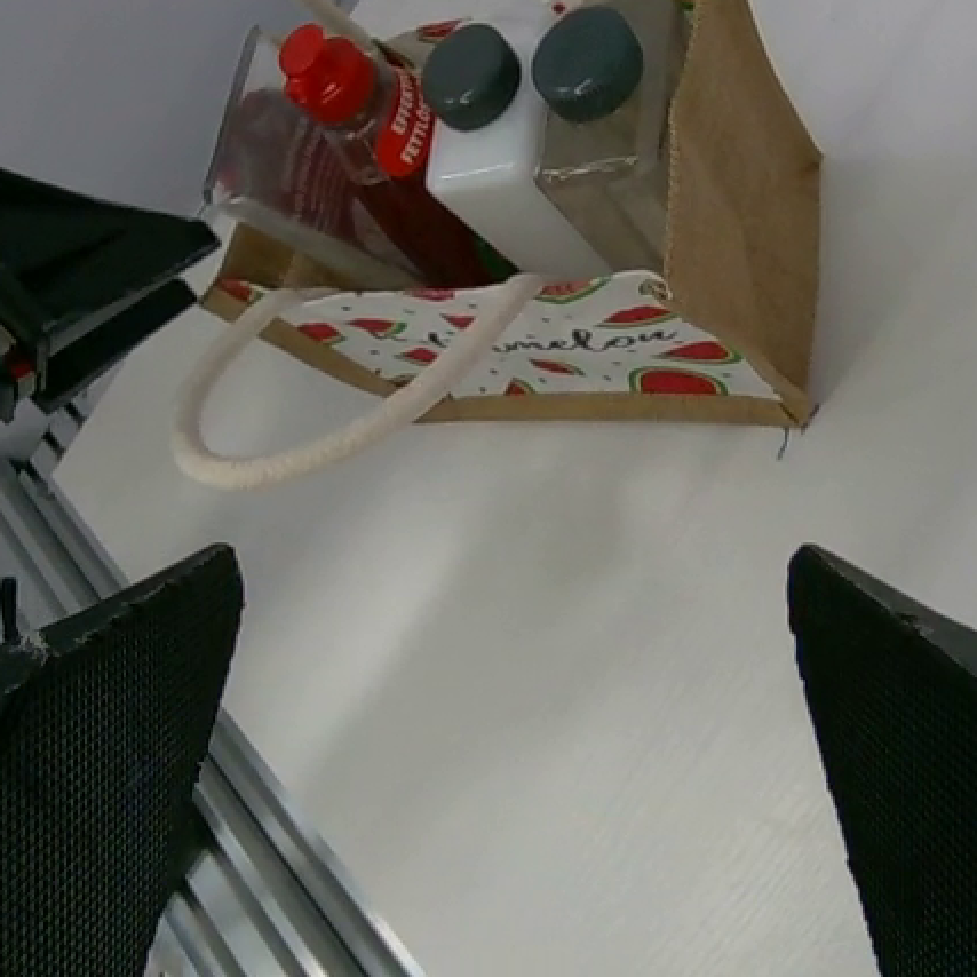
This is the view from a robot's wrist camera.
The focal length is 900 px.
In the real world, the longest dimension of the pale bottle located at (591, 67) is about 4 in.
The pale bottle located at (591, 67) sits 11 in from the camera.
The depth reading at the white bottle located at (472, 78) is 12 in.
